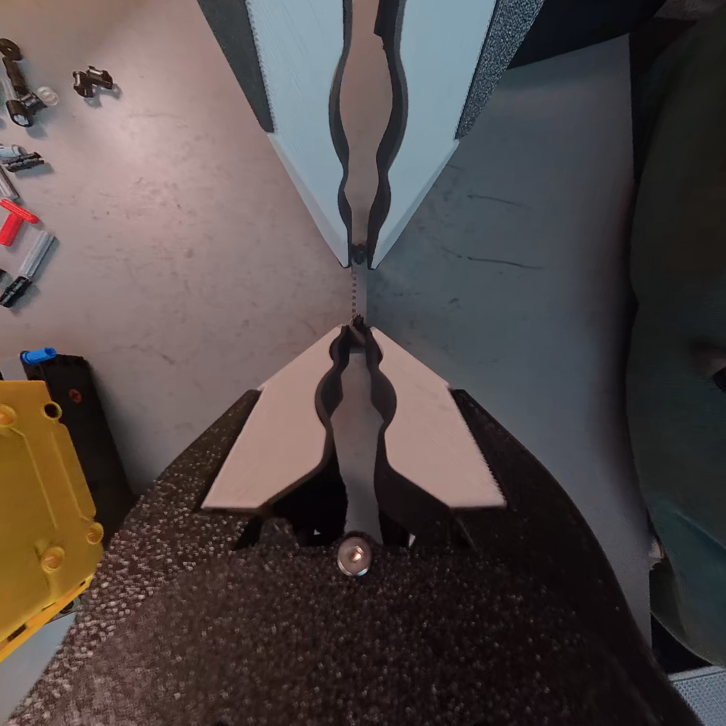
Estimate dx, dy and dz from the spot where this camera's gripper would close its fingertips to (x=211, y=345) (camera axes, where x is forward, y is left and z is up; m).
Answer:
(0.005, 0.079, -0.005)

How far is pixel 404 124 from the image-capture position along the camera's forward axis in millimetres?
100

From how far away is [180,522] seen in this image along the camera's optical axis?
61 millimetres

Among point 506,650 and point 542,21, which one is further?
point 542,21

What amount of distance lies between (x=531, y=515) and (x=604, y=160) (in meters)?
0.231

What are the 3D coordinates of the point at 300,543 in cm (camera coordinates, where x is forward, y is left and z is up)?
(5.7, 1.2, -3.4)

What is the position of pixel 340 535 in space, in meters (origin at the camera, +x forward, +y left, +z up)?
(0.157, 0.012, -0.089)

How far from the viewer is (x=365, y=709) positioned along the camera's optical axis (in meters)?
0.038

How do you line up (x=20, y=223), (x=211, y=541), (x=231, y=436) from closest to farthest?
1. (x=211, y=541)
2. (x=231, y=436)
3. (x=20, y=223)

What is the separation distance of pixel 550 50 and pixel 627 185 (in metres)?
0.094

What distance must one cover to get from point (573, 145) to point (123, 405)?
0.966ft

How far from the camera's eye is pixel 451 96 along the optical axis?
0.309ft

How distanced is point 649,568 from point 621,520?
0.101ft

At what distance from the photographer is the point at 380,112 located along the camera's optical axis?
17.6 cm

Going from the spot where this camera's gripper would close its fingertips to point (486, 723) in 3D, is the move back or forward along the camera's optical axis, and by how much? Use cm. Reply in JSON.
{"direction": "back", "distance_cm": 11.6}

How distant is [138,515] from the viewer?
0.202 ft

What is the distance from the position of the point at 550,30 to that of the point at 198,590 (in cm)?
29.4

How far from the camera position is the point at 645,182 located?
17.5 cm

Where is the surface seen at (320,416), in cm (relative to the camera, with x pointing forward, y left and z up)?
(8.6, 1.2, -1.5)

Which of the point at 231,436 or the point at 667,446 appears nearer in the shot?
the point at 231,436

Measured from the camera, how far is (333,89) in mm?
94

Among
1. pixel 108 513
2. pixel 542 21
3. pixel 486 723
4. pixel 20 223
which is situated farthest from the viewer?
pixel 542 21

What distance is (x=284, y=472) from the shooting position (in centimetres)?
7.1

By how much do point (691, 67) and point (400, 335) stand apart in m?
0.234

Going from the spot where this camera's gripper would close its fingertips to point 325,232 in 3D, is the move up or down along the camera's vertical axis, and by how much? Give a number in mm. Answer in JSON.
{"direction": "up", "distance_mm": 44}

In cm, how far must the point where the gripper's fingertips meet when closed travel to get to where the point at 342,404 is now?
4.0

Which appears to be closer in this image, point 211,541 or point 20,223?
point 211,541
